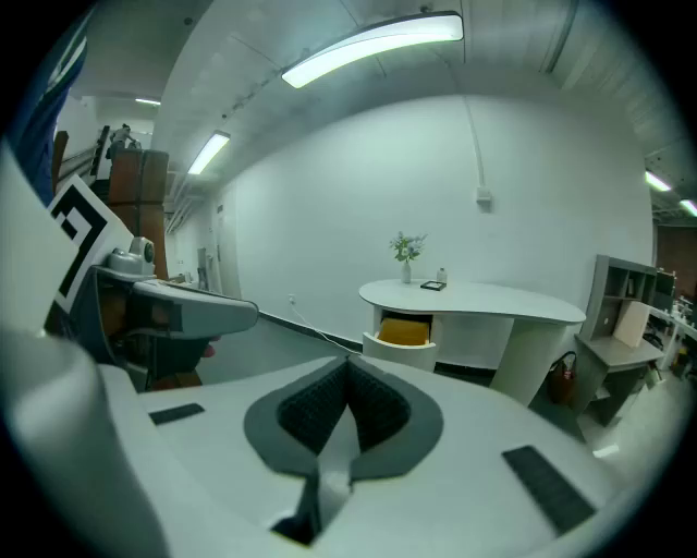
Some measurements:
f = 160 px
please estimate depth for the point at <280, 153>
5.1 ft.

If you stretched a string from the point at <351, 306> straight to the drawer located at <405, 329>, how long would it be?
2.4 ft.

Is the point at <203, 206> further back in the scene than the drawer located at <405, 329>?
Yes.

